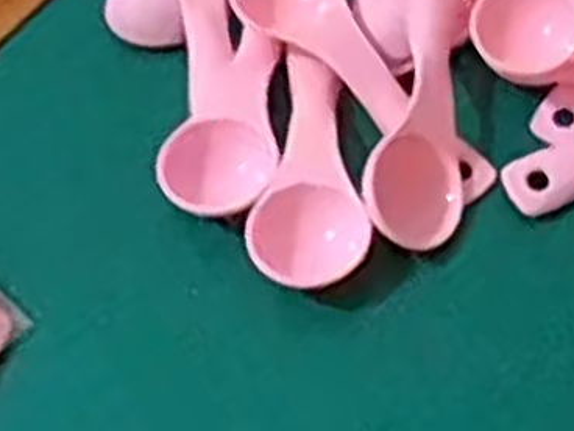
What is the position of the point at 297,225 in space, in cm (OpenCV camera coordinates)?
(0.3, 0.3, 37.2)

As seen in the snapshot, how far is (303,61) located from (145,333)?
0.101 m

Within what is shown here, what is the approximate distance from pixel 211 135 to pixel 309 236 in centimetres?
4.9

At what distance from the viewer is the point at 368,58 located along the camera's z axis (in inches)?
15.81

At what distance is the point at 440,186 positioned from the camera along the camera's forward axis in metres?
0.378

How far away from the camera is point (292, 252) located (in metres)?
0.369

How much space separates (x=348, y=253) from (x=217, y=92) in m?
0.077

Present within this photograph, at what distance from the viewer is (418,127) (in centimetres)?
38.0

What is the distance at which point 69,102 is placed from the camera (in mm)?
421

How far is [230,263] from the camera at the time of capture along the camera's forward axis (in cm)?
38.7

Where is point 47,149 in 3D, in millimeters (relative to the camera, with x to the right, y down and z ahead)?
(-77, -22, 413)

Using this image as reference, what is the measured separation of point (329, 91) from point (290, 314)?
0.244 feet

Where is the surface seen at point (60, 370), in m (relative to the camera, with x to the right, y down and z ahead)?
(-0.065, 0.045, 0.375)

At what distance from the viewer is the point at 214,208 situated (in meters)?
0.381

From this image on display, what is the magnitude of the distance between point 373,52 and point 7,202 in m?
0.126

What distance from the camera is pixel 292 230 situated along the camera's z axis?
1.220ft

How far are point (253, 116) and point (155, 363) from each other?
83mm

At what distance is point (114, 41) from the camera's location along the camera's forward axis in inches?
16.90
